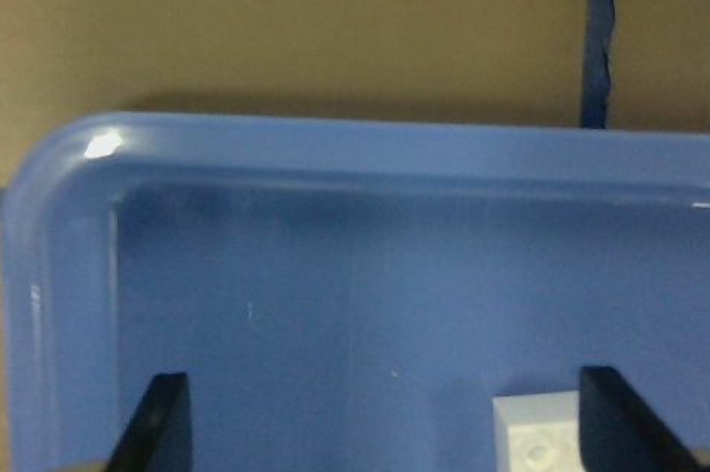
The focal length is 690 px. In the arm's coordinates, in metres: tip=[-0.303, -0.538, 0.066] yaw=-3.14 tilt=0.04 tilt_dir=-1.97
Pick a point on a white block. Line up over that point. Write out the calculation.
White block: pixel (535, 426)
Where the gripper would land: (362, 304)
Offset right in the picture ≈ 0.051 m
Offset up in the picture ≈ -0.034 m
Picture right, in the arm's axes = (cos(yaw), sin(yaw)) = (cos(-3.14), sin(-3.14)) = (-1.000, -0.002)
Picture up, in the arm's axes = (-sin(yaw), cos(yaw)) = (0.002, -1.000)
Move = offset right × picture right + offset up × picture up = 0.051 × (-1.000, -0.002) + (-0.034) × (0.002, -1.000) = (-0.051, 0.034) m
Target = tip + move = (-0.303, -0.538) + (-0.051, 0.034) = (-0.354, -0.504) m
Length of the move = √((-0.051)² + 0.034²) = 0.061 m
Lined up before the move (within 0.02 m)? 0.061 ≥ 0.02, so no
